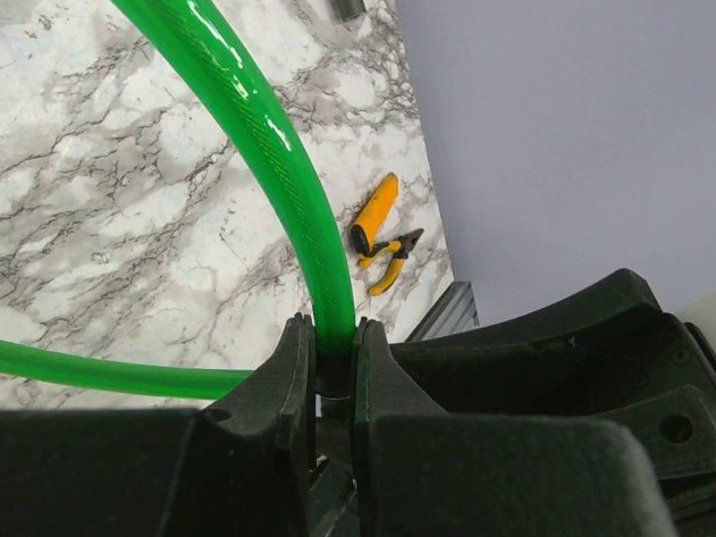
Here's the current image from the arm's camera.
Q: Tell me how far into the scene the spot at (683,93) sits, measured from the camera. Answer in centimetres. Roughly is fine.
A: ~51 cm
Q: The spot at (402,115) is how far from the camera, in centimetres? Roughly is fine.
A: ~61 cm
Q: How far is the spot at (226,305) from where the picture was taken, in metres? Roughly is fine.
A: ~0.38 m
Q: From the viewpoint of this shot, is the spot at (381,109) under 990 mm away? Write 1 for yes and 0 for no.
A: 1
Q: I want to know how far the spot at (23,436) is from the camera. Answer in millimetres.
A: ~32 mm
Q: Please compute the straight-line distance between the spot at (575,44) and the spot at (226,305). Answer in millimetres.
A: ~512 mm
